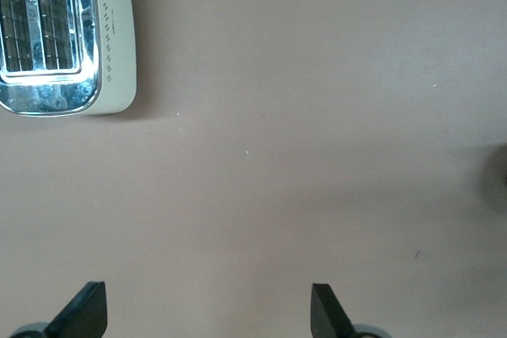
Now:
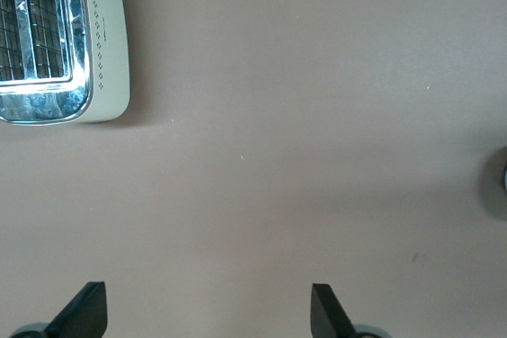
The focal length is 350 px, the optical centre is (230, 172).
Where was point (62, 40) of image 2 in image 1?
[71, 31]
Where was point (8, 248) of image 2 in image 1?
[13, 239]
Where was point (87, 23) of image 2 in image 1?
[97, 15]
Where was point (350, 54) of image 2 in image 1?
[357, 50]
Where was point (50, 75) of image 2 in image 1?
[58, 66]
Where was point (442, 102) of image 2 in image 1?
[448, 101]
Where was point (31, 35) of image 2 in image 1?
[40, 26]
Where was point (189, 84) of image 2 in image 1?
[195, 78]
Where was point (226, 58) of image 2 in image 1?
[233, 53]
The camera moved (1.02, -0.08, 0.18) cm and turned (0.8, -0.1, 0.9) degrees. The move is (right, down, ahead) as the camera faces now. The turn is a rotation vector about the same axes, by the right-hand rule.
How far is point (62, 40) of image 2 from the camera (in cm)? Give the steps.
In image 1: (71, 31)
Lens distortion: small
Without the rotation = (71, 31) rotated by (-0.8, 0.1, -0.9) degrees = (70, 39)
Disparity in x = 70 − 62 = 8 px, too small to triangulate
Depth ≈ 43.4 cm
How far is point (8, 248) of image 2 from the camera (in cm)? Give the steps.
In image 1: (13, 239)
Lens distortion: small
Without the rotation = (13, 239) rotated by (-0.8, 0.1, -0.9) degrees = (14, 247)
Disparity in x = 14 − 8 = 6 px, too small to triangulate
Depth ≈ 66.8 cm
